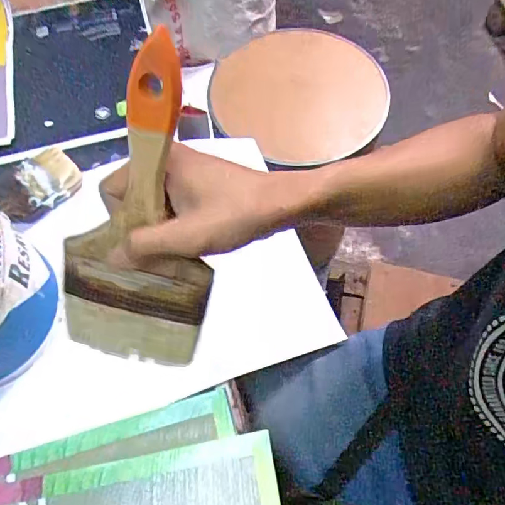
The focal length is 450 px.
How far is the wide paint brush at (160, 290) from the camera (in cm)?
27.1
